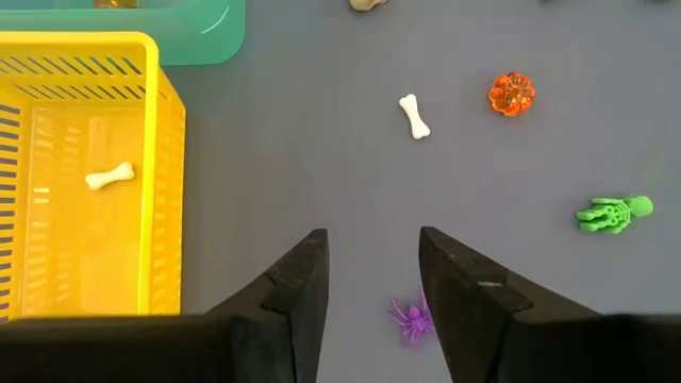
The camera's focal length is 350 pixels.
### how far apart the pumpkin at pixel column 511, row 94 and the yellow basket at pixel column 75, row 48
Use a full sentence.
The 3D distance between the pumpkin at pixel column 511, row 94 and the yellow basket at pixel column 75, row 48 comes to 21.4 cm.

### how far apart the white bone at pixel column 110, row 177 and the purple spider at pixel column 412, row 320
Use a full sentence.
The 3D distance between the white bone at pixel column 110, row 177 and the purple spider at pixel column 412, row 320 comes to 18.5 cm.

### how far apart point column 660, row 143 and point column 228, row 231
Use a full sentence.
The 3D distance between point column 660, row 143 and point column 228, row 231 comes to 25.0 cm.

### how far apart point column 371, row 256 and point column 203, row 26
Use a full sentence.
The 3D distance between point column 371, row 256 and point column 203, row 26 comes to 14.1 cm.

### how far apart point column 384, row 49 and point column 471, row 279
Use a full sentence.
The 3D distance between point column 384, row 49 and point column 471, row 279 comes to 16.3 cm.

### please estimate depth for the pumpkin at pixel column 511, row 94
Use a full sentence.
Measured from the camera, the pumpkin at pixel column 511, row 94 is 19.0 cm away.

